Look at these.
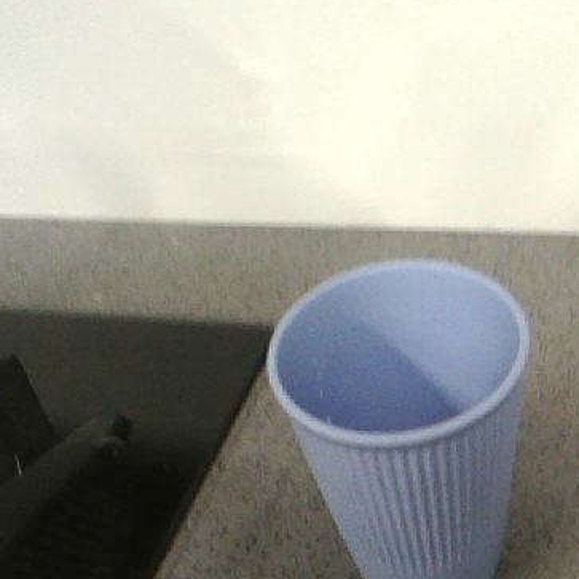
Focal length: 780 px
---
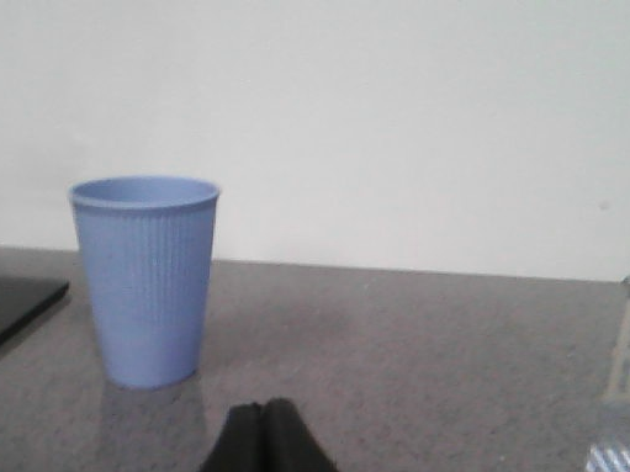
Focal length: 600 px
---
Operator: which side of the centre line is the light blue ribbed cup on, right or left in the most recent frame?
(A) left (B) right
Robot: A
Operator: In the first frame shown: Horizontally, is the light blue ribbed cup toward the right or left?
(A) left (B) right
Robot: B
